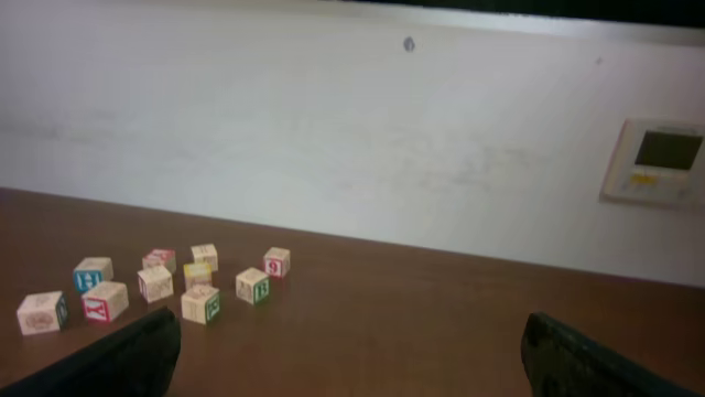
> Looking at this image, is the green-printed cube at (253, 279) narrow enough for a gripper whose fingers open to 0.1 m?
A: No B: Yes
B
> Relative position in the image: is the block at (42, 312) right or left of the green-printed cube at (253, 279)?
A: right B: left
B
